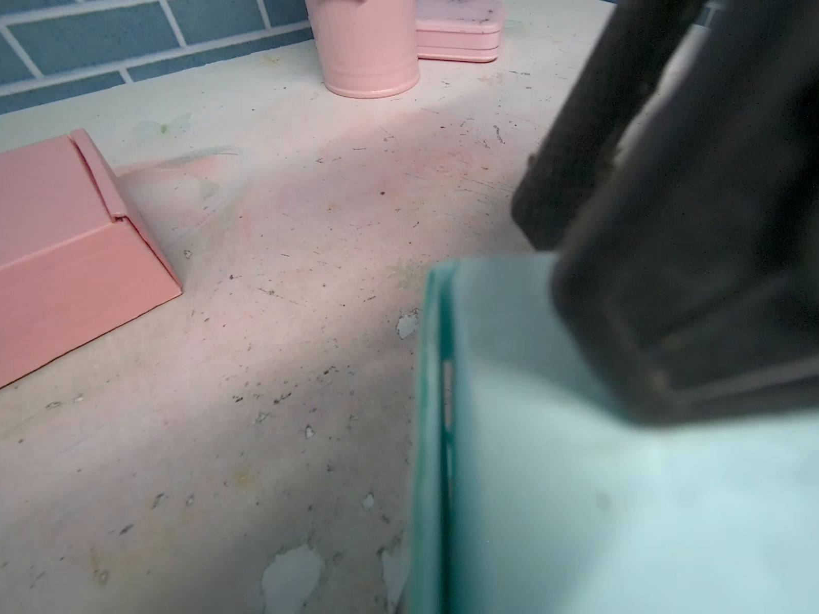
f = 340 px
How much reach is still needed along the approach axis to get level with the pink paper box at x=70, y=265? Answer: ~3 in
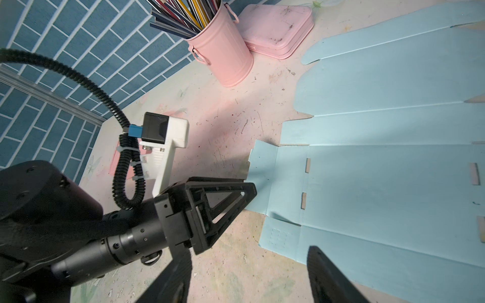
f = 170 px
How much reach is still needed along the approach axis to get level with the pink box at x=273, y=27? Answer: ~13 in
